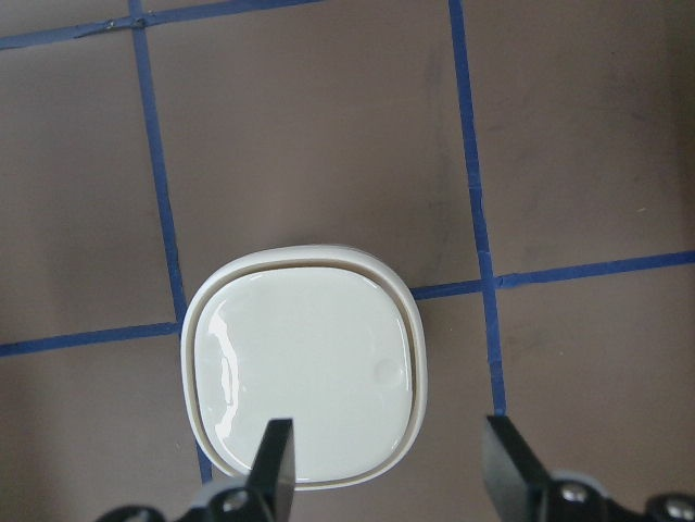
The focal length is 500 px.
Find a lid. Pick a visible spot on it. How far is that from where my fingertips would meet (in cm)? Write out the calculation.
Where the fingertips would meet: pixel (388, 446), depth ≈ 16.0 cm
Lid: pixel (304, 369), depth ≈ 26.6 cm
Ahead = object depth - fingertip depth = 26.6 - 16.0 = 10.6 cm
Right of the fingertips ≈ -3.7 cm
Down from the fingertips ≈ -0.1 cm
Distance = √(ahead² + right² + down²) = √(10.6² + (-3.7)² + (-0.1)²) = 11.2 cm
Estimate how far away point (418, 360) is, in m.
0.27
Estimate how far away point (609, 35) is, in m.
0.38
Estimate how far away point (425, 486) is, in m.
0.41
